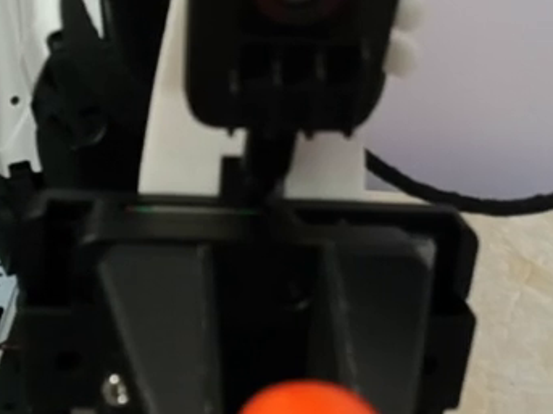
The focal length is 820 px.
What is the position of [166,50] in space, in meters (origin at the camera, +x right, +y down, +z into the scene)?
(-0.022, -0.032, 0.166)

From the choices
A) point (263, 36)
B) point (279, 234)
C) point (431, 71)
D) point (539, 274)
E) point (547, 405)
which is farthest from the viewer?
point (431, 71)

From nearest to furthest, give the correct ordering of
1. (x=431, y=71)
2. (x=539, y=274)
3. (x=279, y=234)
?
(x=279, y=234)
(x=539, y=274)
(x=431, y=71)

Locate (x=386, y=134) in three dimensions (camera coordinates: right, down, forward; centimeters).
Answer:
(10.0, -6.6, 74.1)

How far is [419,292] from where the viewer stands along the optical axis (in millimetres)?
151

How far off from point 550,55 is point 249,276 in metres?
0.596

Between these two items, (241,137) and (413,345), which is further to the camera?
(241,137)

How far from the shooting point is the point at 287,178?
18.4cm

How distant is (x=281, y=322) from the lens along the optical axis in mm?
168

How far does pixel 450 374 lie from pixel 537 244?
0.523m

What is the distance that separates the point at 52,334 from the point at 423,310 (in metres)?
0.077

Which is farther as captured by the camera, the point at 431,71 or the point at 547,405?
the point at 431,71

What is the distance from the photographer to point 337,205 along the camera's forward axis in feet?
0.596

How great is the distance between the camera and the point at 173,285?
145mm

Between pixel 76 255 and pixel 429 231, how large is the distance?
0.259ft

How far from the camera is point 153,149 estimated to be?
0.176m

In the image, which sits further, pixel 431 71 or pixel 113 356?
pixel 431 71

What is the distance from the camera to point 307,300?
166mm

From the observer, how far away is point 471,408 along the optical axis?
0.541 m

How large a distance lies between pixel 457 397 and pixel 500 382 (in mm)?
394

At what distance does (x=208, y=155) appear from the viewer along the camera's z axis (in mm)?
178

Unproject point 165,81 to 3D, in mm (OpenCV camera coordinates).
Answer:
(-23, -26, 170)

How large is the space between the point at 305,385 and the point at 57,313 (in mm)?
73
